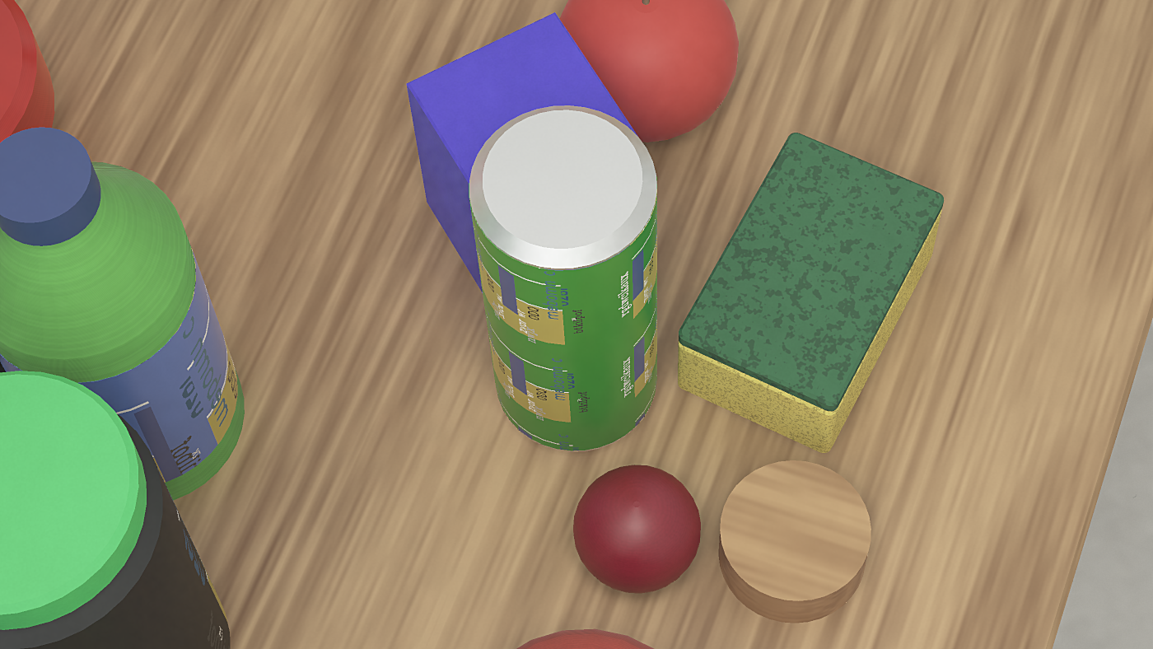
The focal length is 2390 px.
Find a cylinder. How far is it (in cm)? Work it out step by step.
Position in the image: (794, 541)
Edge pixels: (787, 622), (801, 461)
Size in the image = √((801 − 787)² + (622 − 461)²) = 162 px
Real size ≈ 5.0 cm
Distance from the camera = focal length × real size ÷ size in the image = 2390 × 5.0 ÷ 162 = 73.8 cm
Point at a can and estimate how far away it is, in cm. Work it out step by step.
Position in the image: (568, 273)
Edge pixels: (481, 278), (656, 278)
Size in the image = 656 − 481 = 175 px
Real size ≈ 5.1 cm
Distance from the camera = focal length × real size ÷ size in the image = 2390 × 5.1 ÷ 175 = 69.7 cm
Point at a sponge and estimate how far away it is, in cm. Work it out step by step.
Position in the image: (808, 291)
Edge pixels: (741, 415), (872, 164)
Size in the image = √((872 − 741)² + (415 − 164)²) = 283 px
Real size ≈ 9.2 cm
Distance from the camera = focal length × real size ÷ size in the image = 2390 × 9.2 ÷ 283 = 77.7 cm
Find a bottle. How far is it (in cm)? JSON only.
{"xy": [114, 301], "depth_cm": 67.0}
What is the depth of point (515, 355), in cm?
72.2
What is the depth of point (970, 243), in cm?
80.7
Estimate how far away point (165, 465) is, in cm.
75.0
